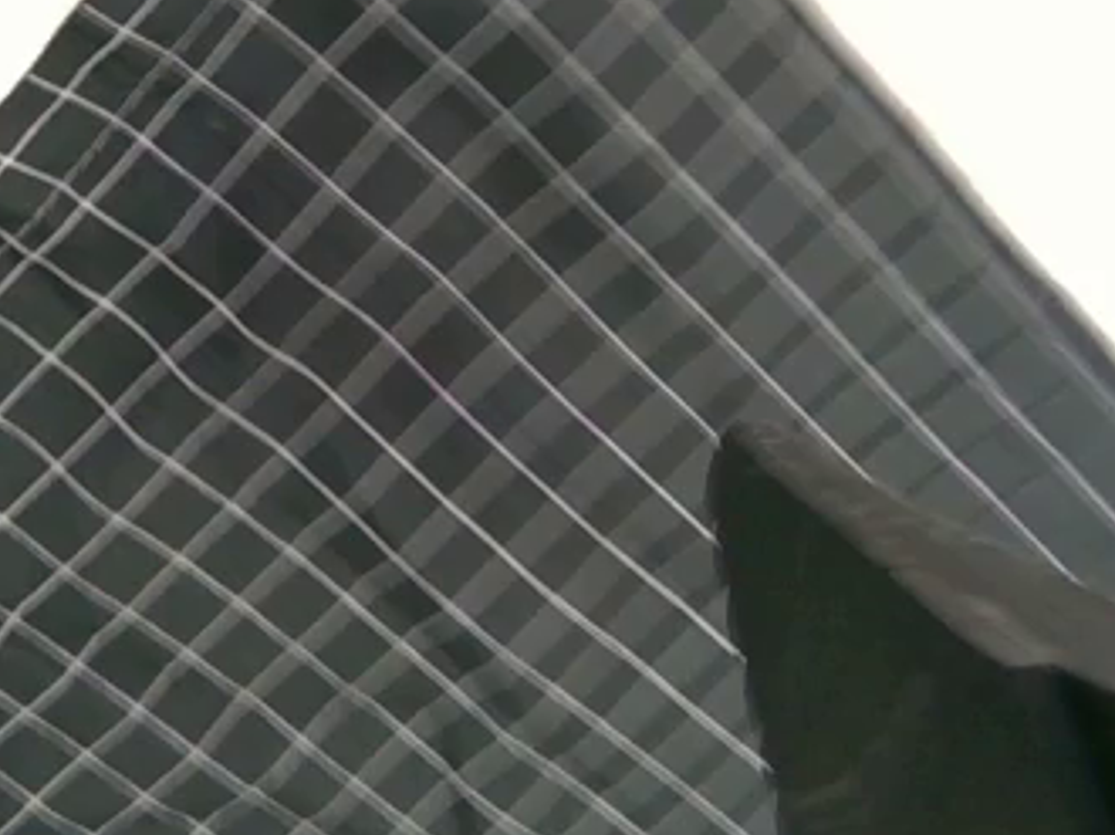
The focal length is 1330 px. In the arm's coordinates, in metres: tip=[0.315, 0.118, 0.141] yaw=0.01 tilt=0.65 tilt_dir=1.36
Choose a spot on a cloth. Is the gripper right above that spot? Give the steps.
Cloth: at (437, 339)
Going straight down, the gripper lands at: (266, 233)
Gap right in the picture: about 0.035 m
Gap up in the picture: about -0.023 m
Picture right, in the arm's axes = (cos(yaw), sin(yaw)) = (cos(0.01), sin(0.01)) = (1.000, 0.010)
Picture up, in the arm's axes = (-sin(yaw), cos(yaw)) = (-0.010, 1.000)
Move = gap right * picture right + gap up * picture up = 0.035 * (1.000, 0.010) + (-0.023) * (-0.010, 1.000) = (0.035, -0.023) m
Target = tip + move = (0.315, 0.118) + (0.035, -0.023) = (0.350, 0.095) m
Distance to move = sqrt(0.035^2 + (-0.023)^2) = 0.042 m
Lined up (within 0.02 m)? 0.042 >= 0.02, so no
